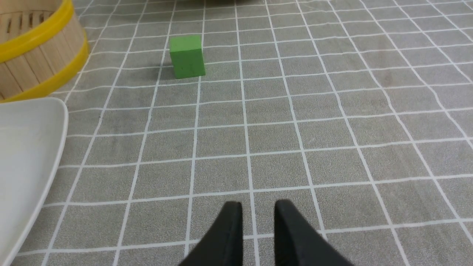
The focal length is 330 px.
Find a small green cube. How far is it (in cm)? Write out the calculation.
Location: (184, 45)
Edge pixels: (184, 36), (189, 77)
Size in the image = sqrt((189 - 184)**2 + (77 - 36)**2) = 41 px
True size ~ 4.4 cm
Depth = focal length * true size / size in the image = 330 * 4.4 / 41 = 35.4 cm
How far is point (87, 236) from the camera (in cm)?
24.0
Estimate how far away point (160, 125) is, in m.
0.320
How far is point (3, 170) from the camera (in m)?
0.285
